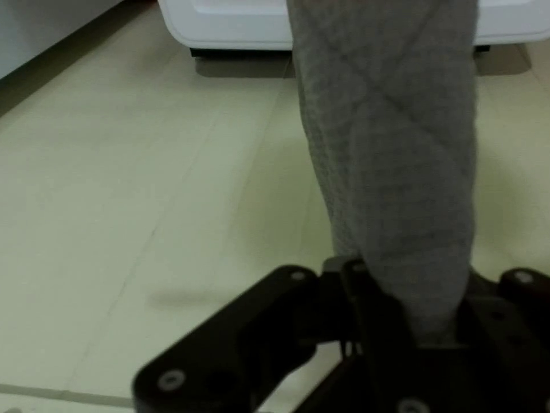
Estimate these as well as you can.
**Question:** Identify whichever of pixel column 309, row 181 and pixel column 509, row 322 lies farther from the camera.
**Answer:** Pixel column 309, row 181

**Question:** What's the depth to pixel column 79, row 91 (centimetres)? Roughly is fine.
**Answer:** 79cm

**Question:** depth from camera for pixel column 98, row 373
Measure in centimetres. Roughly is fine.
**Answer:** 36cm

**Question:** checking depth order, pixel column 265, row 100 or pixel column 254, row 146 nearer the camera?
**Answer:** Pixel column 254, row 146

**Question:** Depth to pixel column 235, row 82, please. Measure in centimetres. Roughly is fine.
**Answer:** 76cm

**Question:** How far do you reckon pixel column 509, row 322 is from pixel column 98, row 373 (centimetres)? Roughly is fine.
**Answer:** 35cm

